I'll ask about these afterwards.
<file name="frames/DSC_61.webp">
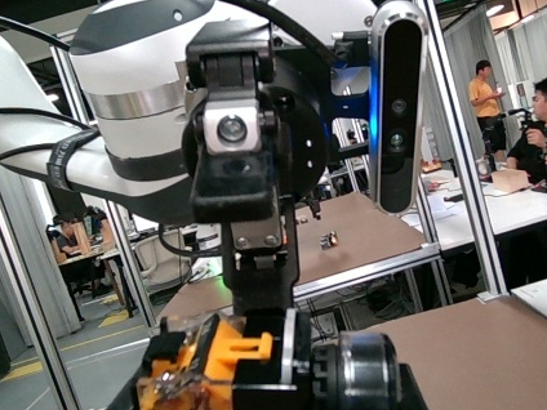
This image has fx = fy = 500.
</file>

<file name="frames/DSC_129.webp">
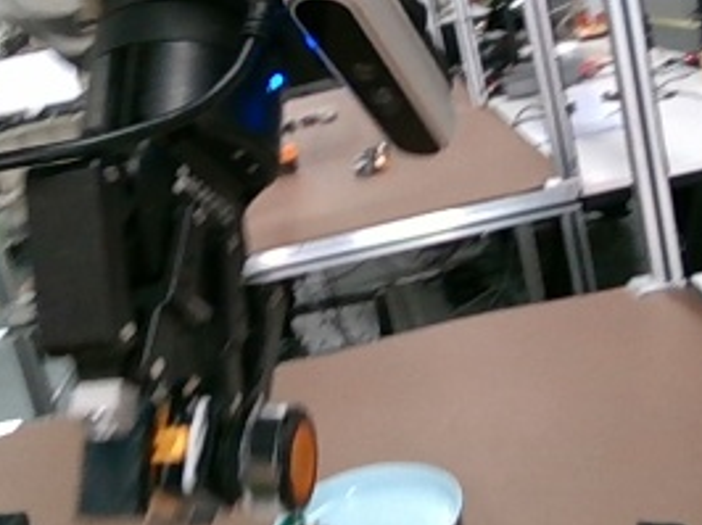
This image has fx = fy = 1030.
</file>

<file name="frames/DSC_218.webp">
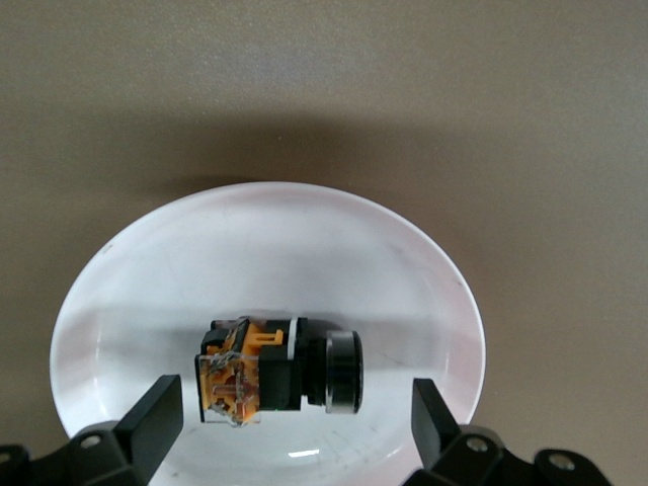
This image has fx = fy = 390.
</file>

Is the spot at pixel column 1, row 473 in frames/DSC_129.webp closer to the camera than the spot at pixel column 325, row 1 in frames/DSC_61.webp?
nope

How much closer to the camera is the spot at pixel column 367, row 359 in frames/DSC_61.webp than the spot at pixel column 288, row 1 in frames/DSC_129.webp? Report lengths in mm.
225 mm

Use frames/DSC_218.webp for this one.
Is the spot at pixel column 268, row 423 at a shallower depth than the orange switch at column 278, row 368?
nope

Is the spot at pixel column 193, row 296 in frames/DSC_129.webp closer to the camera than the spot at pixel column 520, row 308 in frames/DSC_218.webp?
nope

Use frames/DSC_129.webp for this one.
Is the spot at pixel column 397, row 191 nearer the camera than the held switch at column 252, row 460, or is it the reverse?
the held switch at column 252, row 460

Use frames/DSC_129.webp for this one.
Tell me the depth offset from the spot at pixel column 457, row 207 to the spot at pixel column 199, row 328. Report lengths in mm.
-1736 mm

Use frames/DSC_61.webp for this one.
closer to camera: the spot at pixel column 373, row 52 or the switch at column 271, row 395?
the switch at column 271, row 395

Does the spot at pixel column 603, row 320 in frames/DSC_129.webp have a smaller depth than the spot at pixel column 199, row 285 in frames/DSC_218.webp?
nope

